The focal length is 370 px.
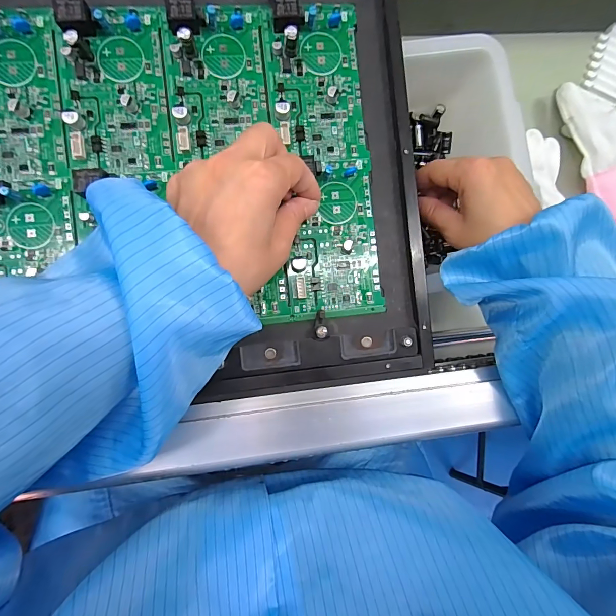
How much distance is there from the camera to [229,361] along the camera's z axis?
265mm

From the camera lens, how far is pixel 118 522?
28.2cm

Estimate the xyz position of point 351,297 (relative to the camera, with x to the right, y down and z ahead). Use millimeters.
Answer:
(34, -7, 281)

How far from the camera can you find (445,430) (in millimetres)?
281

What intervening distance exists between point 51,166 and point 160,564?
0.878 ft

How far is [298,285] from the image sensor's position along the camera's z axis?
27.3 centimetres

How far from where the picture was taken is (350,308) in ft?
0.921

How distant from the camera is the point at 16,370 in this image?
0.166 meters

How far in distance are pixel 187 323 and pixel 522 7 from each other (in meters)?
0.435

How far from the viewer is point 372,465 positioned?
38.2 centimetres

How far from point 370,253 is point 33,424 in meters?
0.223

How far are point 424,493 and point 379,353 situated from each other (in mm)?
97

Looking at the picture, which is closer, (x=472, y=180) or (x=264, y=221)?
(x=264, y=221)

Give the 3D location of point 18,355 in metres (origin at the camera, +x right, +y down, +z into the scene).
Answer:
(-0.124, 0.021, 0.166)

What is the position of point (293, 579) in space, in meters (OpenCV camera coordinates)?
(-0.008, 0.161, 0.220)

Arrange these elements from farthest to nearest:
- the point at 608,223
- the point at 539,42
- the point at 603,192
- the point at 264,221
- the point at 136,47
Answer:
the point at 539,42 → the point at 603,192 → the point at 136,47 → the point at 608,223 → the point at 264,221

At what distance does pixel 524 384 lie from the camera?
0.267 m

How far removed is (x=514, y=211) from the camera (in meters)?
0.249

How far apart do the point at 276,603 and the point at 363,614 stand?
0.050 meters

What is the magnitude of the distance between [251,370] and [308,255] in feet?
0.309

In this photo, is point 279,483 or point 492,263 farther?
point 279,483

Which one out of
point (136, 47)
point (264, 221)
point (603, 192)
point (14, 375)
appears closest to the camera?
point (14, 375)

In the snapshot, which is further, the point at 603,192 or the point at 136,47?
the point at 603,192
